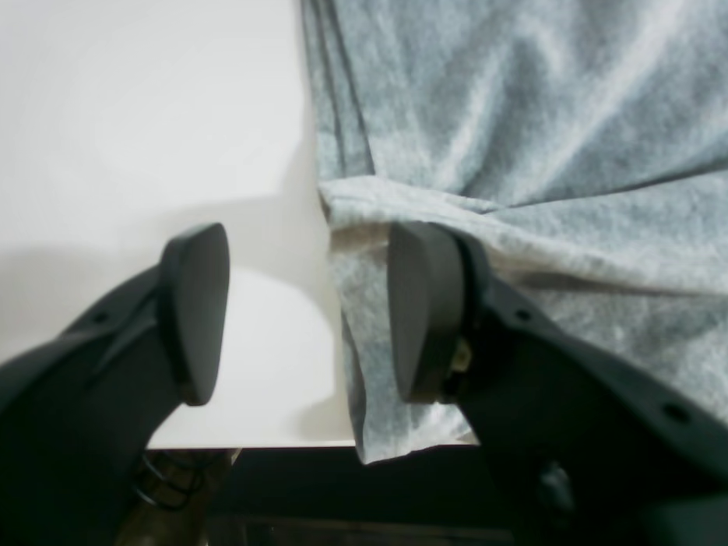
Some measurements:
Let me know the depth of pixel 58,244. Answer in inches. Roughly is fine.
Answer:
8 in
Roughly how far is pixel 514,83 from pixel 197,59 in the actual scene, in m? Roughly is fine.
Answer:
0.13 m
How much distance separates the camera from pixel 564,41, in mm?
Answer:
163 mm
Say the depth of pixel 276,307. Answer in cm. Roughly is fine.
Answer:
19 cm
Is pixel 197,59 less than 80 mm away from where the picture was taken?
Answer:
no
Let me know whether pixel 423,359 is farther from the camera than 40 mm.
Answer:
yes
